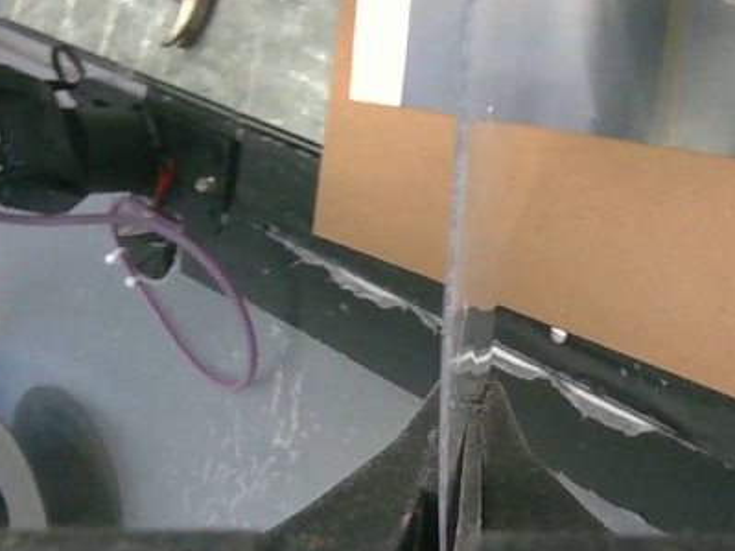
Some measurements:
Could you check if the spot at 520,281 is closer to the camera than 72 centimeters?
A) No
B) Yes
B

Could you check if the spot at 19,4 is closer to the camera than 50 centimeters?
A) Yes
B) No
B

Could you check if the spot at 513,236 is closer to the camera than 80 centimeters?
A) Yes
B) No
A

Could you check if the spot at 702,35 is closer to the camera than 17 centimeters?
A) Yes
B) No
B

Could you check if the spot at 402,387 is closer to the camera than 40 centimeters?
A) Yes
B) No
B

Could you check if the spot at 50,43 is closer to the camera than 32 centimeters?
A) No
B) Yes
A

